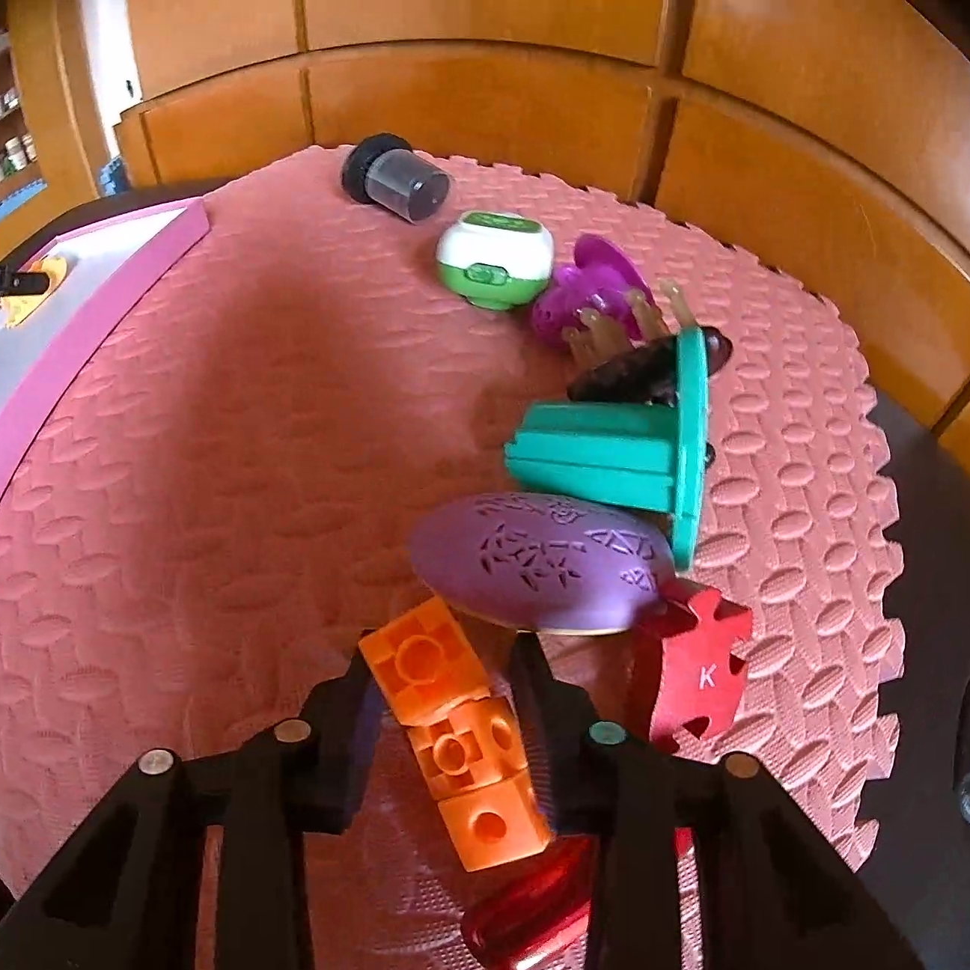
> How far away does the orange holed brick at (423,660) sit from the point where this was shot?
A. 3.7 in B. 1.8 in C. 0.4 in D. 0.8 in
A. 3.7 in
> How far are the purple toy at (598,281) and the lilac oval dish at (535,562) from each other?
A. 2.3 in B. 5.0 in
B. 5.0 in
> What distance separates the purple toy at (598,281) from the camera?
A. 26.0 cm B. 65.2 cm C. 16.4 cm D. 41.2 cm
C. 16.4 cm
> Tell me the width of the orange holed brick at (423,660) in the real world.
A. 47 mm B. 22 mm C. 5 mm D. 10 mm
B. 22 mm
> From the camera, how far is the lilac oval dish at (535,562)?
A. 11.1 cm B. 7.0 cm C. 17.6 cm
A. 11.1 cm
